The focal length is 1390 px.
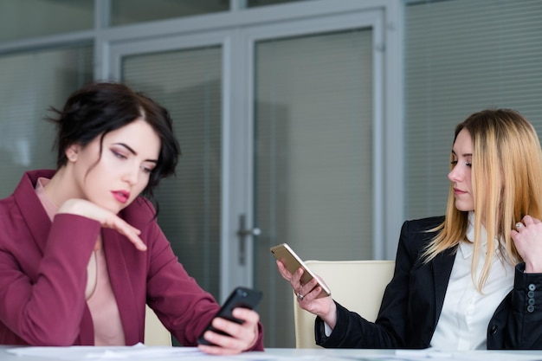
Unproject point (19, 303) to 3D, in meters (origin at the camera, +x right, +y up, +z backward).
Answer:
(-0.48, -0.24, -2.66)

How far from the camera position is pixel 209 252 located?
26.0 ft

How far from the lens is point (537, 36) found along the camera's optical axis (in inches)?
255

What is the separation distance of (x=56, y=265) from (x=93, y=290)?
395 millimetres

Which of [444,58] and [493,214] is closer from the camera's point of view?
[493,214]

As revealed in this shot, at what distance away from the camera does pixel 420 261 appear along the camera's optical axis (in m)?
4.15

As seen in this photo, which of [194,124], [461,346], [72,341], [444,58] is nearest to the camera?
[72,341]

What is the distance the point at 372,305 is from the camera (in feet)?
13.5

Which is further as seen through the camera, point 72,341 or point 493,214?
point 493,214

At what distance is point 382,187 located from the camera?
698 centimetres

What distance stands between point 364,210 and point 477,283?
10.5 feet

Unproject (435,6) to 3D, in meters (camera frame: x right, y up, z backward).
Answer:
(0.81, 0.86, -6.90)

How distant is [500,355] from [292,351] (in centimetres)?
41

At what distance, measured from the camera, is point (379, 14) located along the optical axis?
708cm

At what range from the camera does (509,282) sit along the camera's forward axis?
391cm

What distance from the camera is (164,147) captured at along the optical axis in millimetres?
2986

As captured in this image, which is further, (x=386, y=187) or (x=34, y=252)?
(x=386, y=187)

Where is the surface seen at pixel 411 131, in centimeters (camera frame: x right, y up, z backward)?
(70, 25, -691)

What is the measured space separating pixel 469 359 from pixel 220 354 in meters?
0.47

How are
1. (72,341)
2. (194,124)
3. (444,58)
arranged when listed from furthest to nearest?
(194,124) → (444,58) → (72,341)

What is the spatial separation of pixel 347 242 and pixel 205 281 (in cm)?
111

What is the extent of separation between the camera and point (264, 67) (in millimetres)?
7700

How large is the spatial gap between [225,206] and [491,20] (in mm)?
1922
